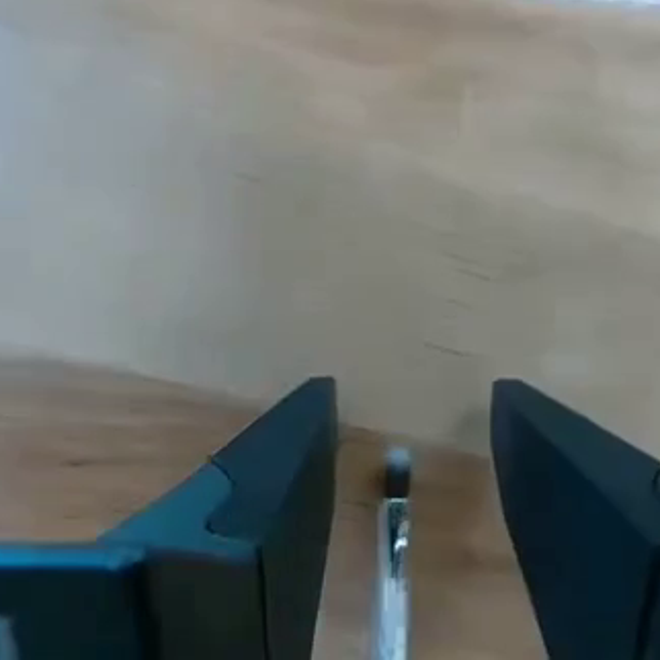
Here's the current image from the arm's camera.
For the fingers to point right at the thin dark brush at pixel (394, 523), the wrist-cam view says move down.
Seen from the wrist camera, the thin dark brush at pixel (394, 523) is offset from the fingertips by 0.005 m left.
